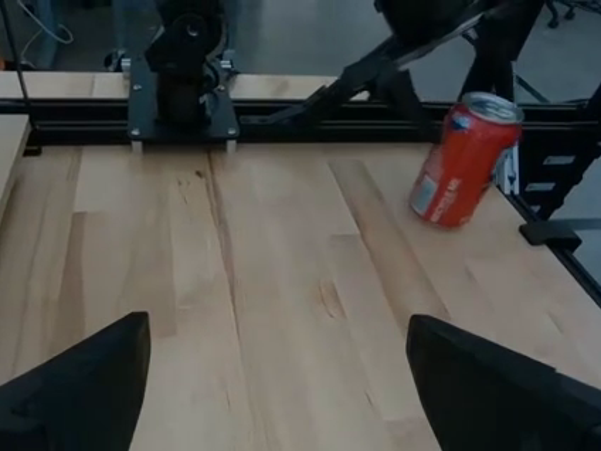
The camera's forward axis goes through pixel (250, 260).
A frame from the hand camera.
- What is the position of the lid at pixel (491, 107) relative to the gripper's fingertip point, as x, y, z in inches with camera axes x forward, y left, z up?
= (11.4, -7.9, 6.0)
